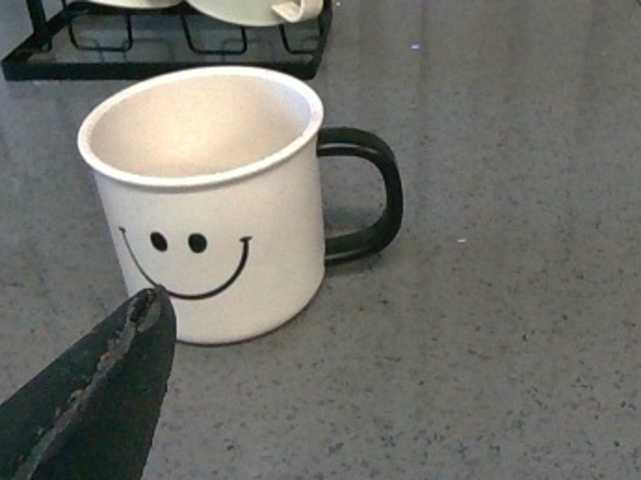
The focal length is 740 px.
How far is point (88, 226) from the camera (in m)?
0.37
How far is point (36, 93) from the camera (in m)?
0.50
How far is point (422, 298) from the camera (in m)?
0.33
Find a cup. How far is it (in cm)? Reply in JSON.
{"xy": [201, 155], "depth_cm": 33.2}
